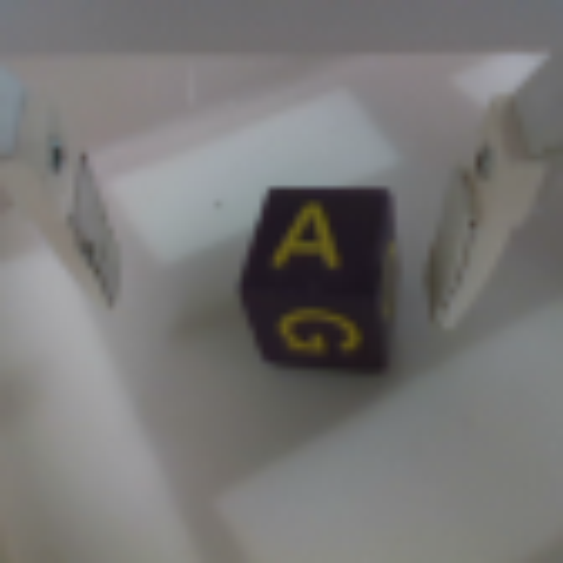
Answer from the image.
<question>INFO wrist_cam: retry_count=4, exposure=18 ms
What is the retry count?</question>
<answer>The retry count is 4.</answer>
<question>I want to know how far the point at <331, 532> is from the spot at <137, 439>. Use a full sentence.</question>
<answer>Between the point at <331, 532> and the spot at <137, 439>, the distance is 0.05 m.</answer>
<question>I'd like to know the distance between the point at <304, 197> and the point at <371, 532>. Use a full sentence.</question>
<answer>Going straight from the point at <304, 197> to the point at <371, 532> covers 0.07 m.</answer>
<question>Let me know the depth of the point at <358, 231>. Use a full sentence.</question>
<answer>The point at <358, 231> appears at a camera distance of 0.15 m.</answer>
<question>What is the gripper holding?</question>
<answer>Nothing; its fingers are open.</answer>
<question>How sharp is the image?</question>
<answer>Blurry and low resolution.</answer>
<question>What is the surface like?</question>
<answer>It is a plain, pale surface with brighter patches of light on it.</answer>
